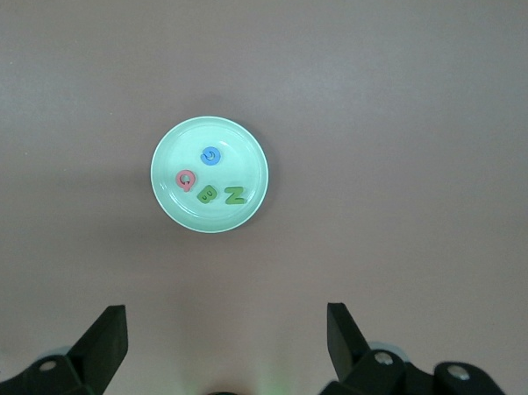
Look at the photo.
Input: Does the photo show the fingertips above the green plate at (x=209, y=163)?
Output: no
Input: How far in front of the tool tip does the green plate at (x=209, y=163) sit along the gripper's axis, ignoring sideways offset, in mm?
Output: 431 millimeters
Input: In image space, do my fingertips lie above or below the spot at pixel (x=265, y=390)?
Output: above
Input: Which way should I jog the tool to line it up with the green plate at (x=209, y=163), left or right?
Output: left
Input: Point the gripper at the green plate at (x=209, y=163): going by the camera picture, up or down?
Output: up
